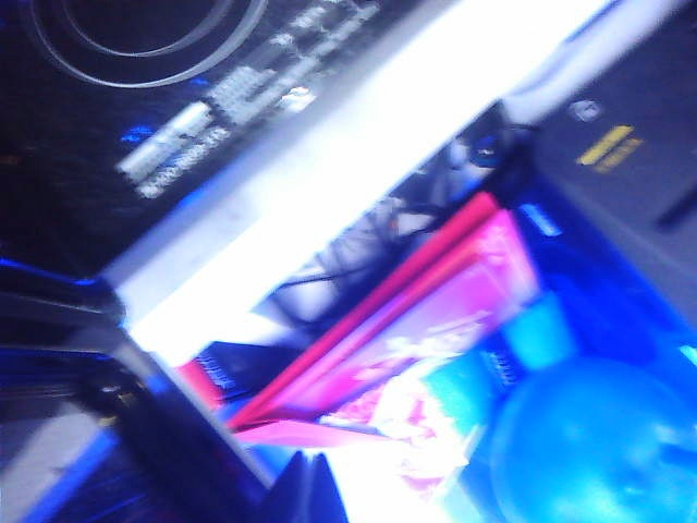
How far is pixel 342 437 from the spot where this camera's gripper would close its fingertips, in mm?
618

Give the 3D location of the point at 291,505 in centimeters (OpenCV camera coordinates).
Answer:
(-1.1, 3.9, 8.0)

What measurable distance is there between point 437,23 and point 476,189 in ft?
1.495

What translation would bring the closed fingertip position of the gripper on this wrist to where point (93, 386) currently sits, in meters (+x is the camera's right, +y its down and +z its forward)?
(-0.125, 0.025, 0.157)

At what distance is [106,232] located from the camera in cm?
28.9

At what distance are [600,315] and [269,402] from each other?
0.453 meters

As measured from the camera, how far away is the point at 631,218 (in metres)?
0.552

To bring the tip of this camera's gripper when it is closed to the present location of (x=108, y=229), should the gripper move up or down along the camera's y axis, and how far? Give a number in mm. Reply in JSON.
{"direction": "up", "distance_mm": 57}

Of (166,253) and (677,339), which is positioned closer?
(166,253)

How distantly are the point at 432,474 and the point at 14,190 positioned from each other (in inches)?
27.74

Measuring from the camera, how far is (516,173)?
2.114 ft

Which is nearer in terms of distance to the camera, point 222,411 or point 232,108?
point 232,108

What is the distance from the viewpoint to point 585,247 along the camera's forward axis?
1.972ft

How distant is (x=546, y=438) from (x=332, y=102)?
397mm

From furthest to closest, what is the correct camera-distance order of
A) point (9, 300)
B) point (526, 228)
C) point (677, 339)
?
point (526, 228), point (677, 339), point (9, 300)

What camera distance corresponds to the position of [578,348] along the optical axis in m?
0.726

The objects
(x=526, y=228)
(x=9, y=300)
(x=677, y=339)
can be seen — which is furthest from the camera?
(x=526, y=228)

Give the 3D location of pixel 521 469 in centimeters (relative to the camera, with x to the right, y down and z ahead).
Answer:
(16.9, 21.4, 51.5)

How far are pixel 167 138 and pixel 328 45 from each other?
0.111 metres

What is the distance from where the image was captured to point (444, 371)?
29.25 inches

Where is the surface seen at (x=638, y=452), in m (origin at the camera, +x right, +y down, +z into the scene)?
(0.261, 0.176, 0.461)

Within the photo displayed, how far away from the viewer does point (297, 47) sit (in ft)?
0.980

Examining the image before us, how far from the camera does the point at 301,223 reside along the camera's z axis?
13.89 inches

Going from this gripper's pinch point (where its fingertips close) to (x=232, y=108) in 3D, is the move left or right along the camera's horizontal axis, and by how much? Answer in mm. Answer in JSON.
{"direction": "left", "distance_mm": 65}

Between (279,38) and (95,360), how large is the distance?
209 millimetres

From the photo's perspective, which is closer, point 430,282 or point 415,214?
point 430,282

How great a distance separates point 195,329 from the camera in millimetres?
360
